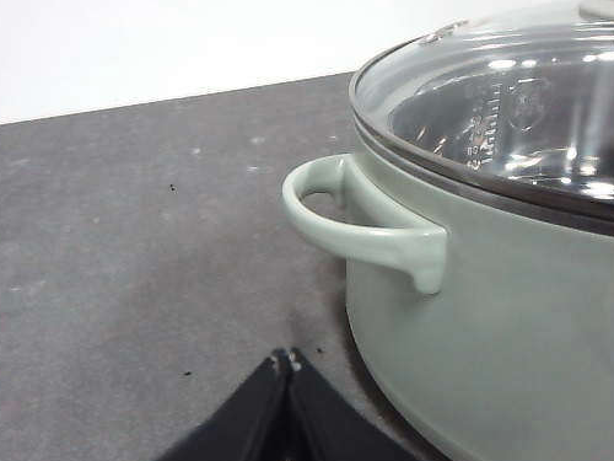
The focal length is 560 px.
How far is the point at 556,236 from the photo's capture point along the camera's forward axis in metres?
0.16

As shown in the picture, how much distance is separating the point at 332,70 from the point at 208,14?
0.601 feet

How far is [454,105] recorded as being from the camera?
0.30 metres

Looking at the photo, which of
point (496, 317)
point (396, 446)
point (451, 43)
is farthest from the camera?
point (451, 43)

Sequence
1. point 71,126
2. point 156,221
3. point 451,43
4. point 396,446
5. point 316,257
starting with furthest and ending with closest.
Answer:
point 71,126 → point 156,221 → point 316,257 → point 451,43 → point 396,446

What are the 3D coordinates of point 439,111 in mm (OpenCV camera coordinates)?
(67, -60, 290)

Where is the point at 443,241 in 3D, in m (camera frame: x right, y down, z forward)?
(0.044, 0.004, 0.183)

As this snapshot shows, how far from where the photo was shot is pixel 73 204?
1.636ft

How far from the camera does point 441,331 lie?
0.656 ft

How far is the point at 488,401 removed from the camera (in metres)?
0.20

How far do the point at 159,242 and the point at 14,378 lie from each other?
0.15 meters

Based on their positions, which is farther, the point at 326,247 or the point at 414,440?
the point at 414,440

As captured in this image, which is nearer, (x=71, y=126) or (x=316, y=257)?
(x=316, y=257)

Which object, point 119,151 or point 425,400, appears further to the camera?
point 119,151

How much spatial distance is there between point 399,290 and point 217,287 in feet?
0.62

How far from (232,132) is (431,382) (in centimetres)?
46.1

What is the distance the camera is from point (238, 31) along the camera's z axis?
2.398 ft

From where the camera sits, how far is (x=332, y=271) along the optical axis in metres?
0.38

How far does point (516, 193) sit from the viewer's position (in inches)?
6.39

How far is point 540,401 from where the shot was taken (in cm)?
18.2

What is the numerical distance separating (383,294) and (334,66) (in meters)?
0.61

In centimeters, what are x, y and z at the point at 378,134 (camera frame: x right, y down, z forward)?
(2.6, -3.5, 20.5)

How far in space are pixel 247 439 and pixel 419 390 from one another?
0.15 m
